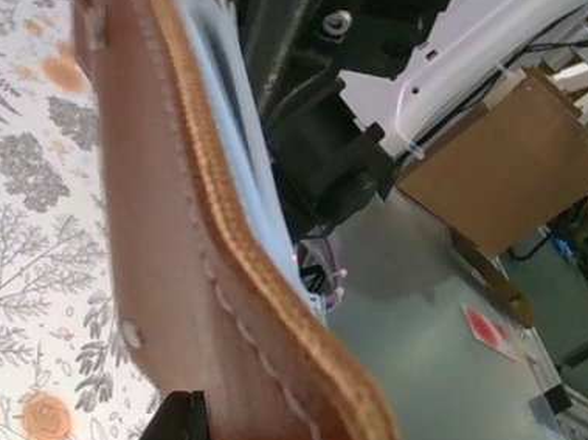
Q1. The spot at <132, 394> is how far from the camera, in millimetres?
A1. The spot at <132, 394> sits about 384 mm away.

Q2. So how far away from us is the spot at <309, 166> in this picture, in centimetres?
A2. Maybe 49.5 cm.

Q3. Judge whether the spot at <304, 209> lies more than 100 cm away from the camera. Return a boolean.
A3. false

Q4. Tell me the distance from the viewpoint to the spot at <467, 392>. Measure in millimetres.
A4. Somewhere near 694 mm.

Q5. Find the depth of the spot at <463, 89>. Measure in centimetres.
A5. About 47.7 cm from the camera.

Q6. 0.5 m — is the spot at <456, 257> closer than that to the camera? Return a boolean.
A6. false

